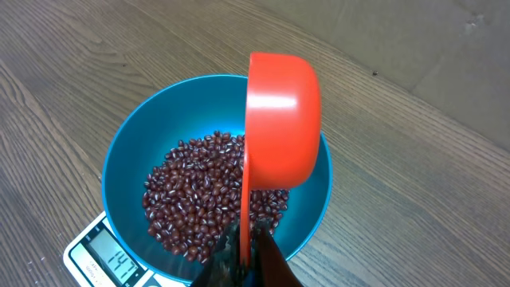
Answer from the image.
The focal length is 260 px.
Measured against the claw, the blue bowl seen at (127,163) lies left.
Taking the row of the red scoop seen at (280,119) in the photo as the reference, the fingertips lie below it.
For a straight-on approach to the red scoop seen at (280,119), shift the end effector 1.0 cm to the right and 3.9 cm up.
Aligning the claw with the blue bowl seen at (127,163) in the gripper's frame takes 10.1 cm to the left and 3.1 cm down.
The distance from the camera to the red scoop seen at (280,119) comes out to 9.4 cm.
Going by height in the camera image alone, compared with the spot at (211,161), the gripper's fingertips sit lower.
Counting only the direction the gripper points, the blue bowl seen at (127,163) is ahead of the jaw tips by 10.9 cm.
